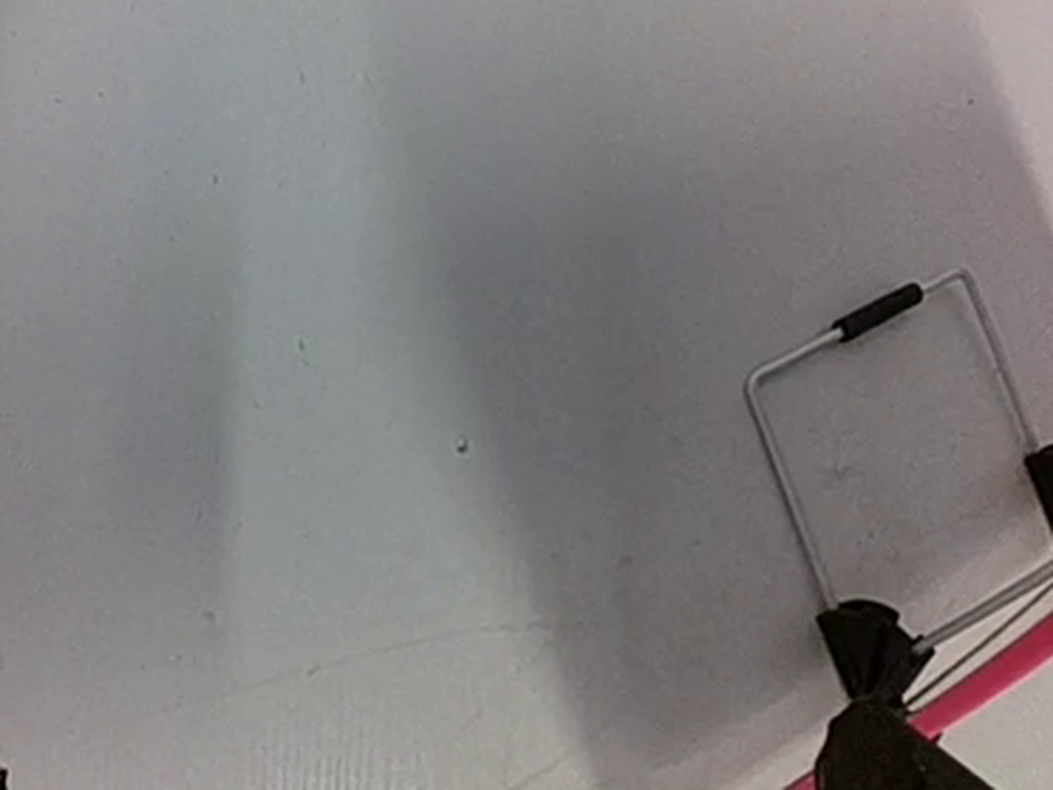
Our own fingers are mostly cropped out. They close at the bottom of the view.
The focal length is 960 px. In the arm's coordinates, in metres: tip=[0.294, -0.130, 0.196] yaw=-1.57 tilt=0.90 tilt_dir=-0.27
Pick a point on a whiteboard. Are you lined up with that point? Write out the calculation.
Whiteboard: at (210, 176)
Spot straight below the gripper: (208, 692)
Offset right in the image ~ -0.011 m
Offset up in the image ~ 0.171 m
Image right, in the arm's axes = (cos(yaw), sin(yaw)) = (cos(-1.57), sin(-1.57)) = (0.001, -1.000)
Image up, in the arm's axes = (-sin(yaw), cos(yaw)) = (1.000, 0.001)
Move = offset right * image right + offset up * image up = -0.011 * (0.001, -1.000) + 0.171 * (1.000, 0.001) = (0.171, 0.011) m
Target = tip + move = (0.294, -0.130) + (0.171, 0.011) = (0.465, -0.119) m
Length of the move = sqrt(0.171**2 + 0.011**2) = 0.171 m
Lined up (within 0.02 m)? 0.171 >= 0.02, so no
